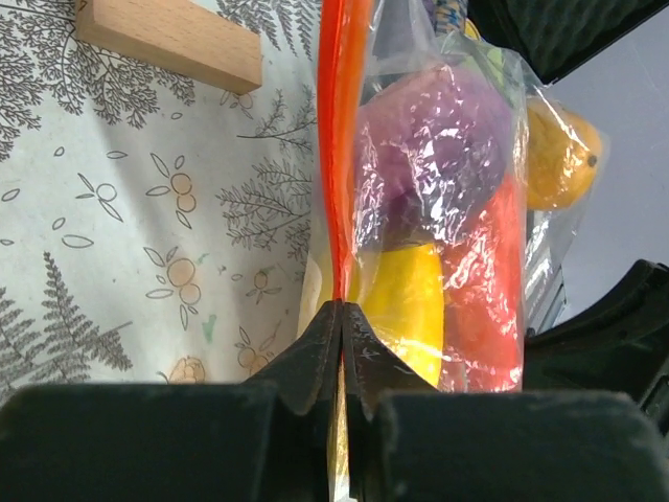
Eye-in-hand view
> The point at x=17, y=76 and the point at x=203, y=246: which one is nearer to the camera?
point at x=17, y=76
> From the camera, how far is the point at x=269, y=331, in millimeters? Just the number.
220
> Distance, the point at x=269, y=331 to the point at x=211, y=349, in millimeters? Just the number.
34
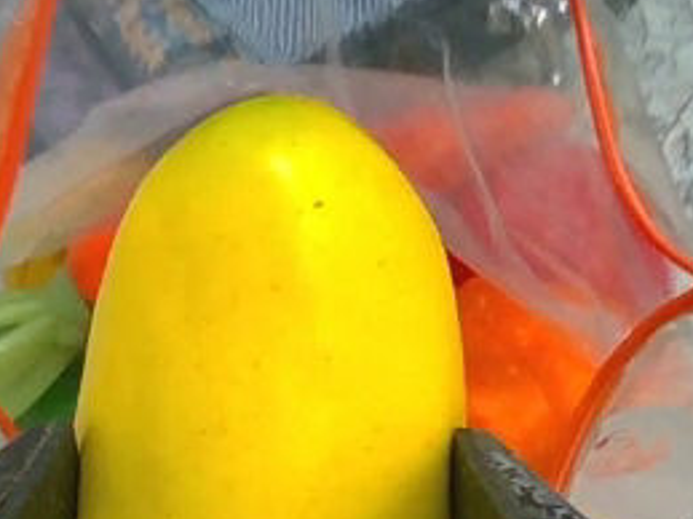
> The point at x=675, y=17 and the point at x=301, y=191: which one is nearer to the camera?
point at x=301, y=191
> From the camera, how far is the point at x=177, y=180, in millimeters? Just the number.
140
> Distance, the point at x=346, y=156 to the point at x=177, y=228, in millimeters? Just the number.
22
